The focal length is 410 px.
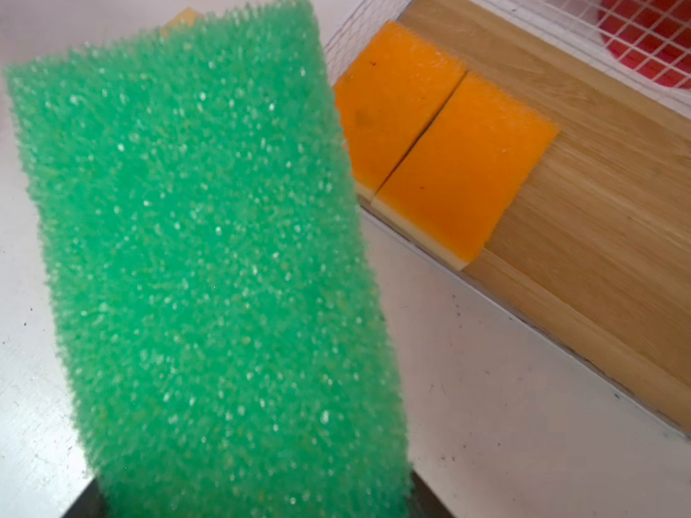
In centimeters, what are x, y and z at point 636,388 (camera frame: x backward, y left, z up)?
(-29.7, -16.6, -7.2)

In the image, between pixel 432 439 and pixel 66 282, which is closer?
pixel 66 282

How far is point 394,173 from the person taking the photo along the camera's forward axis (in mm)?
288

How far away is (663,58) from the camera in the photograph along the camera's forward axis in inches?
14.37

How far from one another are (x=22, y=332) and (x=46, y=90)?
9.79 inches

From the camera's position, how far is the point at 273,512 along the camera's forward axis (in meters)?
0.077

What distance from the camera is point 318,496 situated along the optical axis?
0.260 feet

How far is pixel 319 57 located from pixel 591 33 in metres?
0.384

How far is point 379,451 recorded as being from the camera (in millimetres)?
83

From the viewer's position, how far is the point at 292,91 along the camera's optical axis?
0.086 m

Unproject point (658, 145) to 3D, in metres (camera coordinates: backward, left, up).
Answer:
(-0.350, -0.212, 0.076)

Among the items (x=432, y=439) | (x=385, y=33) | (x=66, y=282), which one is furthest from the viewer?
(x=385, y=33)

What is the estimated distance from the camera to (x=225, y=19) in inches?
3.26

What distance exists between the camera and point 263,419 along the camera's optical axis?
78mm

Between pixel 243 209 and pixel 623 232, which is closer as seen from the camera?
pixel 243 209

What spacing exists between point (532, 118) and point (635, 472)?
0.698ft

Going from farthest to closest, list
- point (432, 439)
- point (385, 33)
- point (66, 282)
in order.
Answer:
point (385, 33) → point (432, 439) → point (66, 282)

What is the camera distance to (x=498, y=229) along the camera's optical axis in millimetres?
311

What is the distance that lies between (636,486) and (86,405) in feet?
1.061

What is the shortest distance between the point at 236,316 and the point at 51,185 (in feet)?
0.146

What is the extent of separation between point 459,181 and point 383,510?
0.239 metres

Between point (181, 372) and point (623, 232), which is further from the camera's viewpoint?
point (623, 232)

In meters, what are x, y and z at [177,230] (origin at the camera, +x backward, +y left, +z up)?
(-0.077, 0.034, 0.005)
